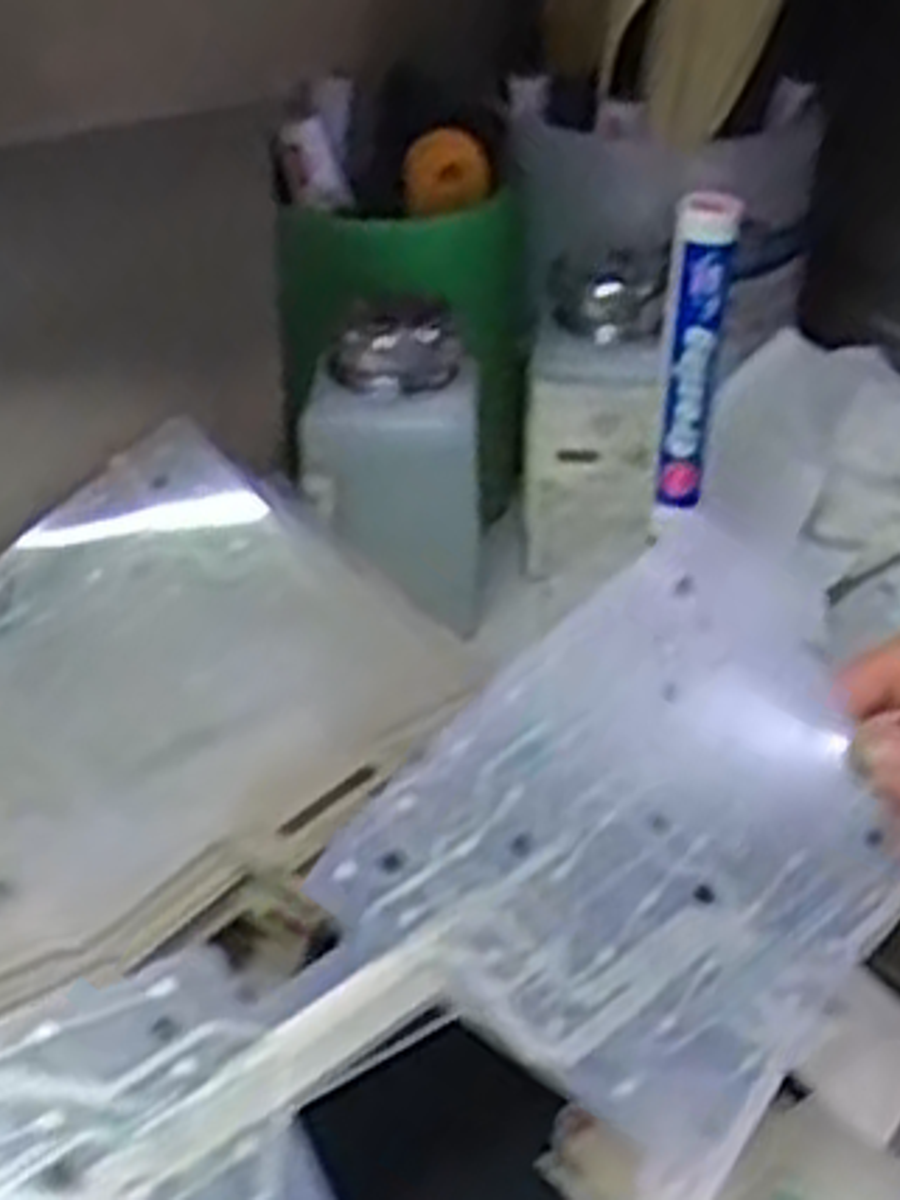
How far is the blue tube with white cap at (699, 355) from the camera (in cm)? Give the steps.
Edge pixels: (711, 190), (662, 523)
Actual span ≈ 9.5 cm
Span in pixels = √((711 - 662)² + (523 - 190)²) = 337 px
Focal length ≈ 1770 px
Depth = focal length · actual span / span in pixels = 1770 · 9.5 / 337 = 49.9 cm
